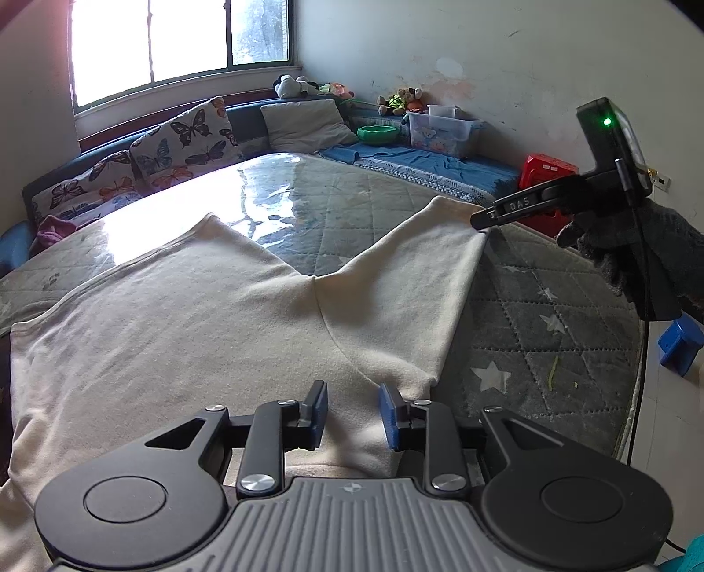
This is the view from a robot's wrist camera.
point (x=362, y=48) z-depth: 1964 mm
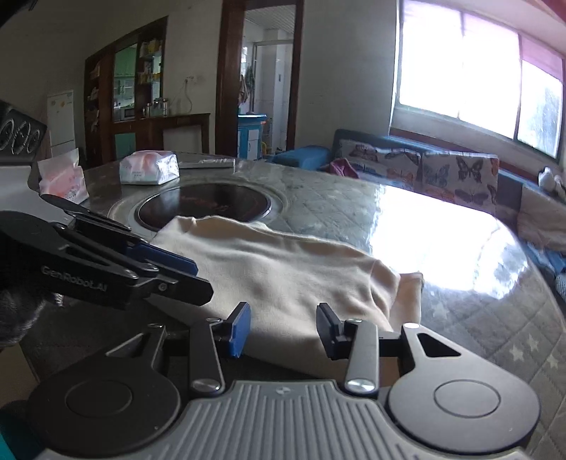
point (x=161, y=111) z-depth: 2241 mm
